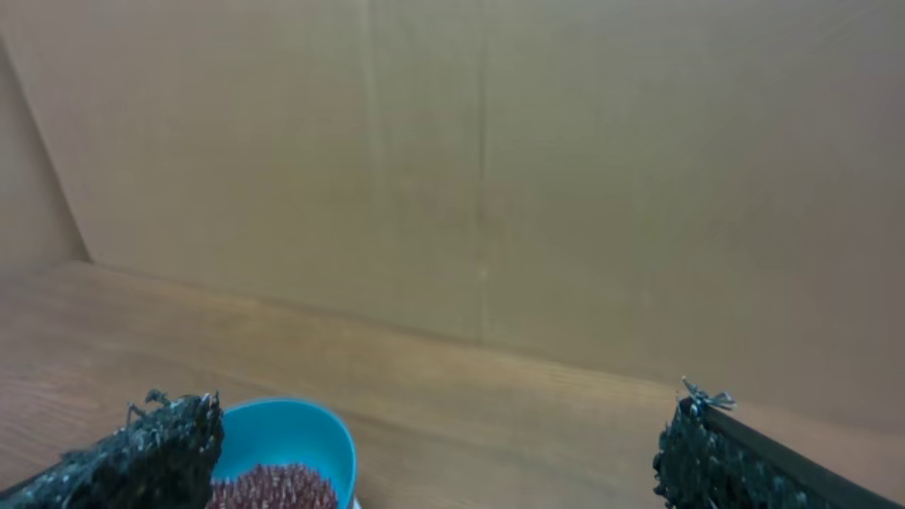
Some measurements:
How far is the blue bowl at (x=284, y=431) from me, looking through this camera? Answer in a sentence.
The range from the camera to the blue bowl is 16 inches.
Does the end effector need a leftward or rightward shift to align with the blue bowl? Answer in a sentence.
To grasp the blue bowl, the jaws have to slide left.
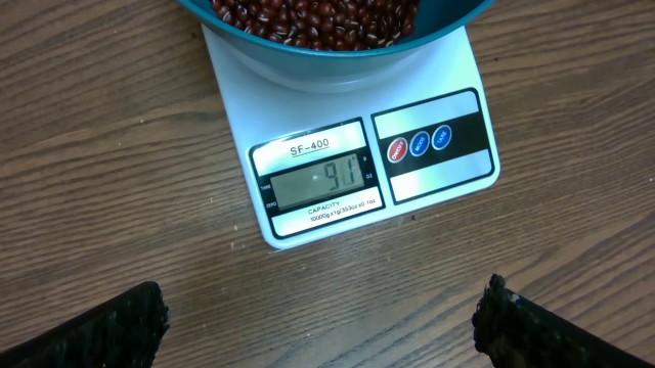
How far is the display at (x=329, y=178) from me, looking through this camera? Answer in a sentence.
The range from the camera to the display at (x=329, y=178) is 8 inches.
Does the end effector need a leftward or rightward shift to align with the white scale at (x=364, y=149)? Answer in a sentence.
To grasp the white scale, the jaws have to slide right.
